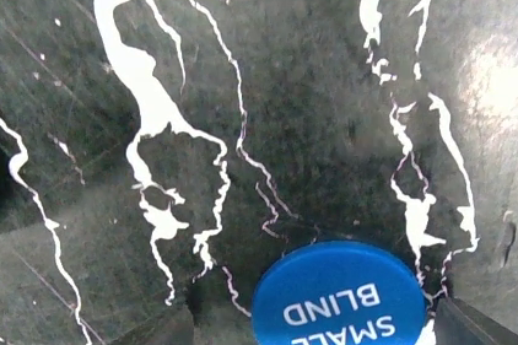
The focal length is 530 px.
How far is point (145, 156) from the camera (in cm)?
12.6
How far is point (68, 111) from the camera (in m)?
0.120
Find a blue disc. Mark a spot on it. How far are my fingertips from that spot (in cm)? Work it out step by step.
Where the fingertips would meet: pixel (294, 303), depth ~ 14.9 cm
Blue disc: pixel (339, 311), depth ~ 14.4 cm
Forward = object depth - fingertip depth = 14.4 - 14.9 = -0.5 cm
Right of the fingertips ~ 1.2 cm
Down from the fingertips ~ 0.2 cm
Straight-line distance = sqrt(forward**2 + right**2 + down**2) = sqrt((-0.5)**2 + 1.2**2 + 0.2**2) = 1.3 cm
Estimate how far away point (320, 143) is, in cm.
12.5
